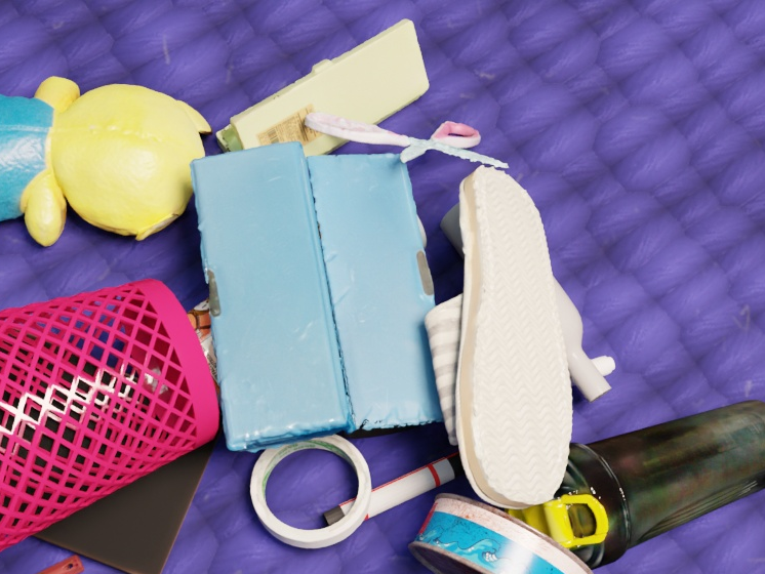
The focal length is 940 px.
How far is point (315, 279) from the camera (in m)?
0.67
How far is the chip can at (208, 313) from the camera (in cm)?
75.9
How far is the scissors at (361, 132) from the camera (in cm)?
78.1
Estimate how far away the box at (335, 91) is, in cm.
82.0
